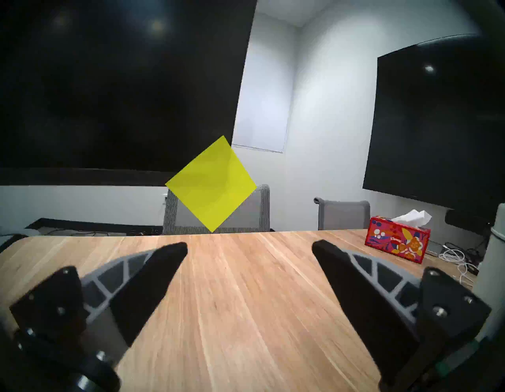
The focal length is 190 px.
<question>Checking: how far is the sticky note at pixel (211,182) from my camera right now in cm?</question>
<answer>20.4</answer>
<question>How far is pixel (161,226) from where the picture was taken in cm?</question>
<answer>235.3</answer>
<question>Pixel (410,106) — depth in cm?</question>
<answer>97.0</answer>
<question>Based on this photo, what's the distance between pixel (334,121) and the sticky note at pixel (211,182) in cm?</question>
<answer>189.5</answer>
